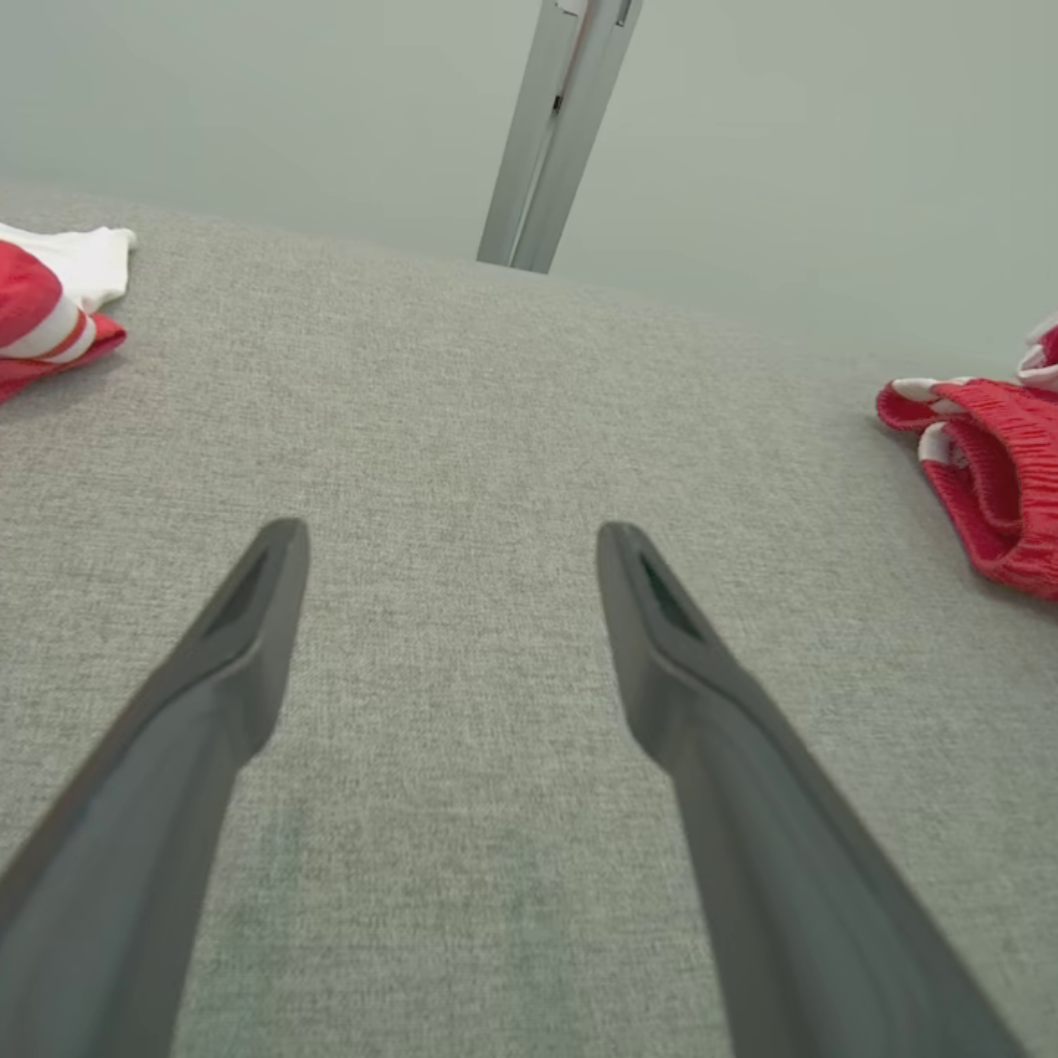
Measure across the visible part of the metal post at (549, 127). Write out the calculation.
Actual size: about 7.8 cm
Edges: (512, 117), (595, 140)
Size in pixels = sqrt((595 - 512)^2 + (140 - 117)^2) = 86 px
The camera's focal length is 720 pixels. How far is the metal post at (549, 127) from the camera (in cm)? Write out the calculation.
Depth = focal length * actual size / size in pixels = 720 * 7.8 / 86 = 65.3 cm
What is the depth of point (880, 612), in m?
0.23
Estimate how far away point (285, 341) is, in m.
0.27
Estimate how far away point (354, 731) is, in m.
0.16
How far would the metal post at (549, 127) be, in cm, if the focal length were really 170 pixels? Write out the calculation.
Depth = focal length * actual size / size in pixels = 170 * 7.8 / 86 = 15.4 cm
